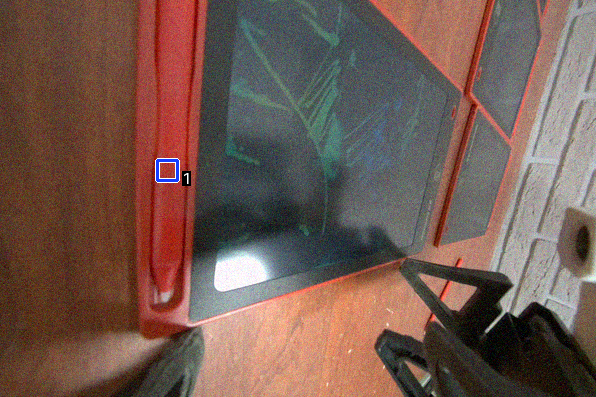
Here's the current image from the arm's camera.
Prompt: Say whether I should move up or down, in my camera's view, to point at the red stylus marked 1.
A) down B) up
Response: B)

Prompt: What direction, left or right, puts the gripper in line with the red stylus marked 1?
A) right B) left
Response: B)

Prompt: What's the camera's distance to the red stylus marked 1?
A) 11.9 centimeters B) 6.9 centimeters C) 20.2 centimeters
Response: B)

